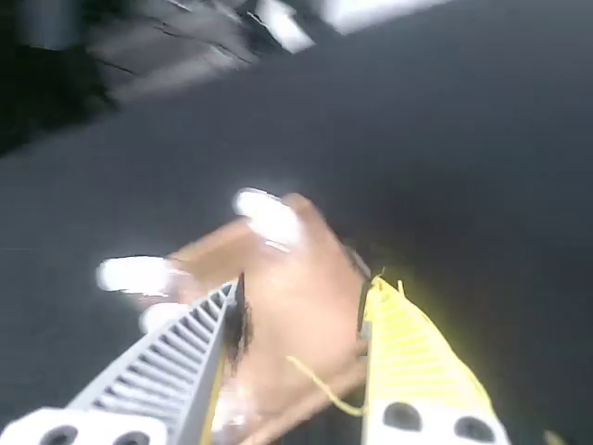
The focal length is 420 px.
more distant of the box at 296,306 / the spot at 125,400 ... box at 296,306
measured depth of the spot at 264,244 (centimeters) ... 39.9
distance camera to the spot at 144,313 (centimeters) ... 37.5
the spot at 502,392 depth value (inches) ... 13.2
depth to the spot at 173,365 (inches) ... 3.6
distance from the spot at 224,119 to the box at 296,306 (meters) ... 0.220
